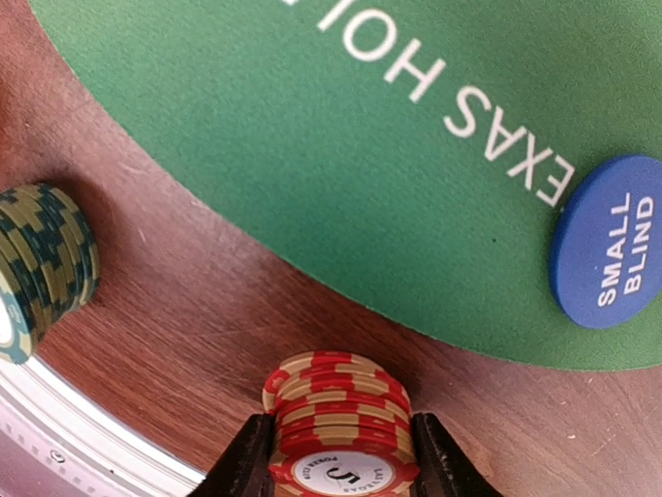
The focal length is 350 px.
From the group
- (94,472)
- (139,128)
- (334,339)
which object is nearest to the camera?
(139,128)

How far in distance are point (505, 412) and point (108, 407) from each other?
14.9 cm

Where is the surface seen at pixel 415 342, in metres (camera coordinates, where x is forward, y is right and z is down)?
(0.088, 0.021, 0.025)

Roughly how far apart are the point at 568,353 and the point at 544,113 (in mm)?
70

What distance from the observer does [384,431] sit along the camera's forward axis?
0.240 feet

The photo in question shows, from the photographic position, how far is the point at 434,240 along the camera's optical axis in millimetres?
74

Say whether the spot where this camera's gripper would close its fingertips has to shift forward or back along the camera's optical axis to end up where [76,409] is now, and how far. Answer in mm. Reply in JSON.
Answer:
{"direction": "forward", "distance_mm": 22}

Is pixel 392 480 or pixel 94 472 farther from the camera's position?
pixel 94 472

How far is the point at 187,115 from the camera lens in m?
0.065

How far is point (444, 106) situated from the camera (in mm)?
62

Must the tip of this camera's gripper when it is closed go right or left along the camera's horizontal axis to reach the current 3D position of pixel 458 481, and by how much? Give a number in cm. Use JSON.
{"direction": "right", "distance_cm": 2.3}

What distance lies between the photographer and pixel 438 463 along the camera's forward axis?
64mm

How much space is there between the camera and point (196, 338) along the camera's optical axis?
0.091 m

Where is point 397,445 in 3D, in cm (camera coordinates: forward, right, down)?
(7.1, 1.4, 4.6)

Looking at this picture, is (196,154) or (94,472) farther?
(94,472)

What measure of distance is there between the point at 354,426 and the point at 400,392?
20 mm

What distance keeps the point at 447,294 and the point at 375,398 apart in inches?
1.21

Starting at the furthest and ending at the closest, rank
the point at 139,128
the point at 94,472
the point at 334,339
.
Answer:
the point at 94,472 > the point at 334,339 > the point at 139,128

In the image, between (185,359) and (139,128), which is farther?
(185,359)

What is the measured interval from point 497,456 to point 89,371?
15.9cm

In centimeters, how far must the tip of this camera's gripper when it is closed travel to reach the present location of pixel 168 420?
6.7

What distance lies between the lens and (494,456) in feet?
0.365

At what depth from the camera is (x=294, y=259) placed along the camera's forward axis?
3.01 inches

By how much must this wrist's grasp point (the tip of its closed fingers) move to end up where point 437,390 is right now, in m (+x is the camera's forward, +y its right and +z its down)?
(0.003, 0.028, -0.012)

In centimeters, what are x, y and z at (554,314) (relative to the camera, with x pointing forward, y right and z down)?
(8.0, 5.9, 1.8)

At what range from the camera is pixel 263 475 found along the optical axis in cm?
6.7

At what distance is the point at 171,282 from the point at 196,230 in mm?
17
